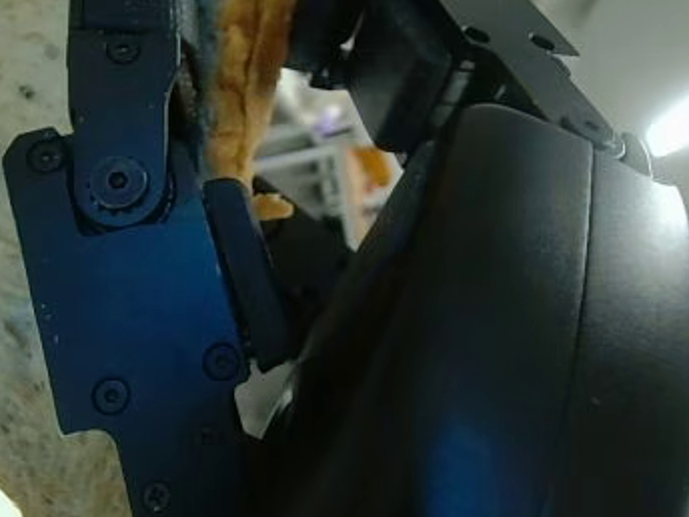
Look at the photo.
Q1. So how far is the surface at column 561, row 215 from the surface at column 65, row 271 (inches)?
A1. roughly 2.3 in

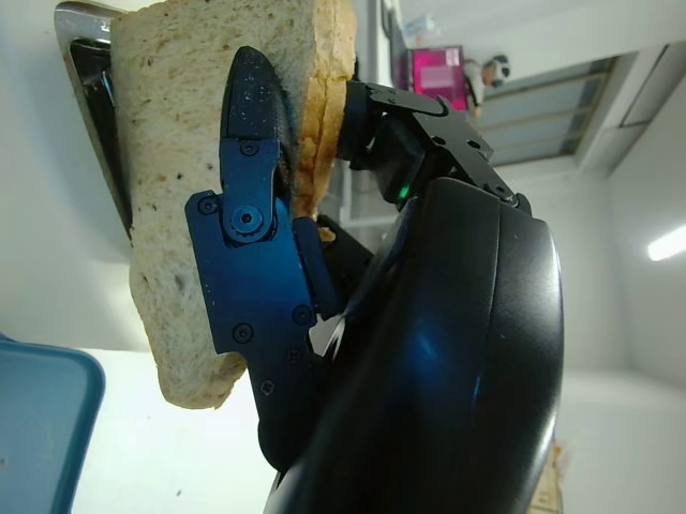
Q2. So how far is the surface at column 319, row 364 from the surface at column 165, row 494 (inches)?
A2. roughly 15.0 in

